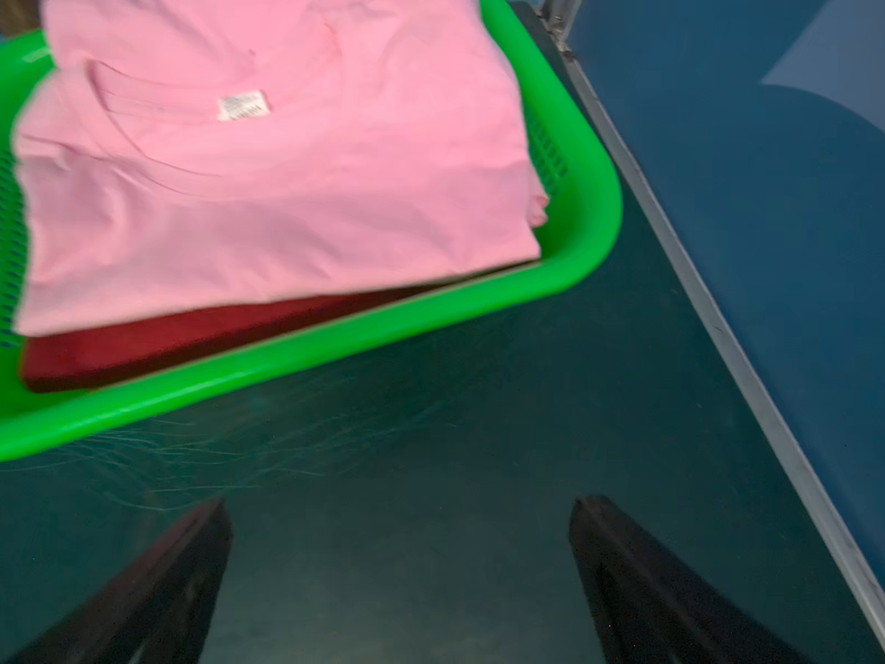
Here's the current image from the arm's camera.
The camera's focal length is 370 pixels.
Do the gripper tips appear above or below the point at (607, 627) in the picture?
In the picture, the gripper tips are above the point at (607, 627).
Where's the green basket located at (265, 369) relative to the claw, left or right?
Left!
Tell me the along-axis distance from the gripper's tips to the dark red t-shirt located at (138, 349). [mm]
It's 130 mm.
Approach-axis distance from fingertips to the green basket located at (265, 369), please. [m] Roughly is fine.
Looks like 0.09 m.
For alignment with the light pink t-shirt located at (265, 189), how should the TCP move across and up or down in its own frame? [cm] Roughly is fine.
It's 9 cm to the left and 5 cm up in the gripper's frame.
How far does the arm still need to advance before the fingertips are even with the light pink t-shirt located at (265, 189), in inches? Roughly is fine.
Approximately 8 in.
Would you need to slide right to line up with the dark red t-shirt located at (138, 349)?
no
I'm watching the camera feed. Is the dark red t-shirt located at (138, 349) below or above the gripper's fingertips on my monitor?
The dark red t-shirt located at (138, 349) appears above the gripper's fingertips in the image.
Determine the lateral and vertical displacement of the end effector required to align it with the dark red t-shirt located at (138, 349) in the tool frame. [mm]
The alignment correction needed for the dark red t-shirt located at (138, 349) in gripper coordinates is 155 mm to the left and 26 mm down.
